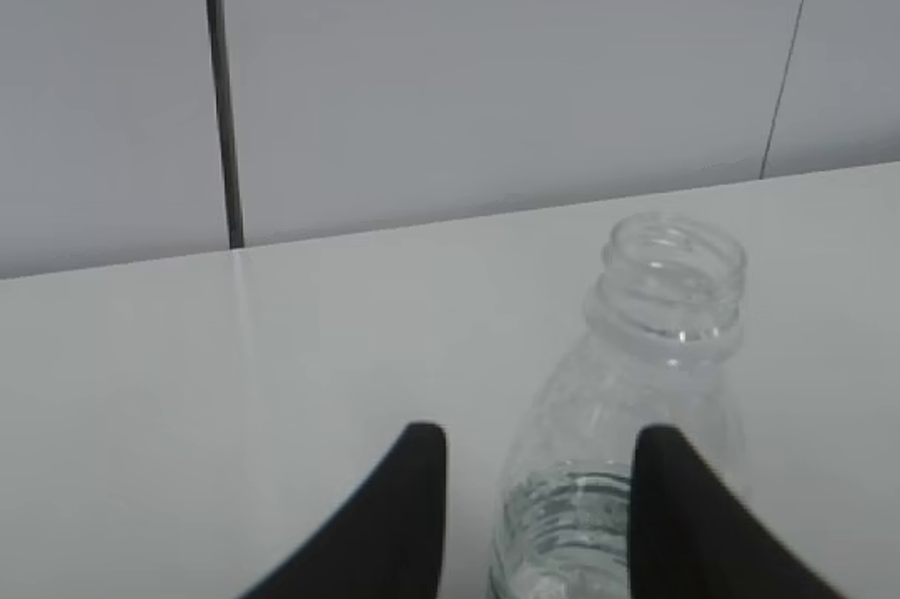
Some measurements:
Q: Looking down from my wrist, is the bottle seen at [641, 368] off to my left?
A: No
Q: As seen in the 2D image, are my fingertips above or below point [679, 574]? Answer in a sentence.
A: The fingertips appear above point [679, 574] in the 2D image.
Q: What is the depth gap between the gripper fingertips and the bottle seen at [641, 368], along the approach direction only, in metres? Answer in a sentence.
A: It's 0.051 m.
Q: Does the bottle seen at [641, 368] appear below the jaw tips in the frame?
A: No.
